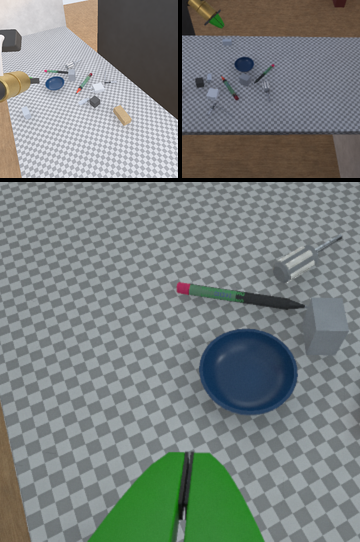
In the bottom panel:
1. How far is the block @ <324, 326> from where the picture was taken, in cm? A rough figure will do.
28 cm.
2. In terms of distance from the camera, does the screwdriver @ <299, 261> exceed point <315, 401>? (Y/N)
Y.
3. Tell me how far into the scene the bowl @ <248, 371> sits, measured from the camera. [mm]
305 mm.
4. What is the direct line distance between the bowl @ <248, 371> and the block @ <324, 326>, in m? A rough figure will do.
0.08 m.
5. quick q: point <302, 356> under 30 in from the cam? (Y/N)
Y.
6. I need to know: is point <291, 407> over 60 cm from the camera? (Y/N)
N.
